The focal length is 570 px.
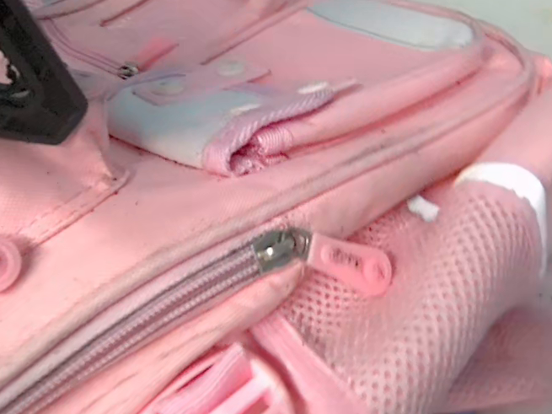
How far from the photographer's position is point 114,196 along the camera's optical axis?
0.164 m

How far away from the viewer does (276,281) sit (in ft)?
0.513

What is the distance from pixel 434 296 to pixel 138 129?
9.8 centimetres

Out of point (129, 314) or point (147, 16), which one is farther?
point (147, 16)

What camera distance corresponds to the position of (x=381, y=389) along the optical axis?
0.455 feet

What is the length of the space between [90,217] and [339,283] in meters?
0.071

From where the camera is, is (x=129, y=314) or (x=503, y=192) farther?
(x=503, y=192)

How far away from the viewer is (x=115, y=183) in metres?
0.167

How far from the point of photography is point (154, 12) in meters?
0.278

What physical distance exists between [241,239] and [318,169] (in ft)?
0.115

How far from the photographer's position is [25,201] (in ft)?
0.517

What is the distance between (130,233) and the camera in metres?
0.156

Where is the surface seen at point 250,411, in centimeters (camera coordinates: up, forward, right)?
(-4.6, 14.2, -0.5)

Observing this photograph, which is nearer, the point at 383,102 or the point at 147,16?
the point at 383,102

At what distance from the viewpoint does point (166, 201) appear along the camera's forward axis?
164 mm

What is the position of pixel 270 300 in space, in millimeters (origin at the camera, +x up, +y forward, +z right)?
(-24, 156, -1)

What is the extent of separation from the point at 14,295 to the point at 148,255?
0.034 m

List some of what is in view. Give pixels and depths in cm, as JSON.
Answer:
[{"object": "bag", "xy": [15, 351], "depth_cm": 14.3}]
